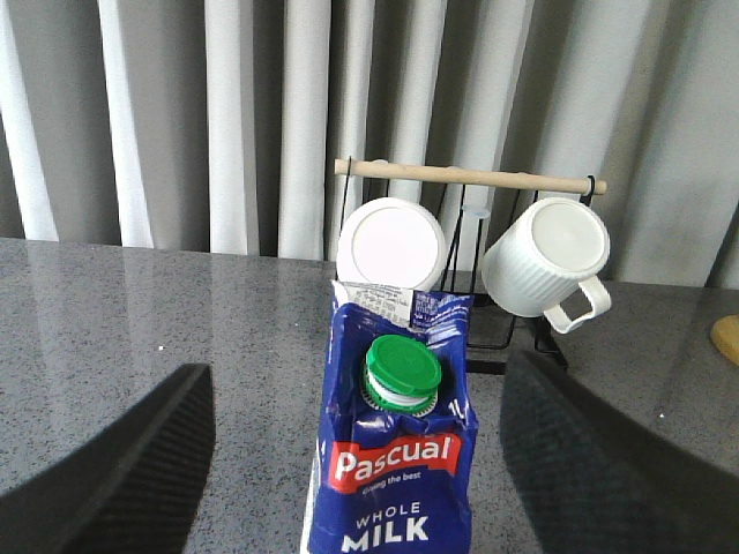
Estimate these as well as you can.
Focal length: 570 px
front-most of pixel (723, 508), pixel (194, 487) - Pixel (723, 508).
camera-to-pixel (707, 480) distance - 6.9 centimetres.
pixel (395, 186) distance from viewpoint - 64.3 centimetres.
